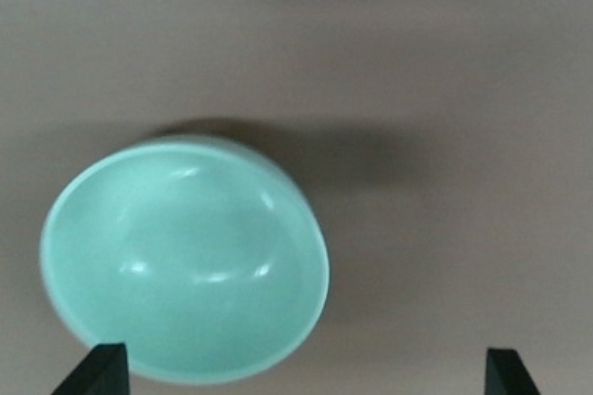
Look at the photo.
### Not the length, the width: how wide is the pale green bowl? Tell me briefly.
Around 13.5cm, I'd say.

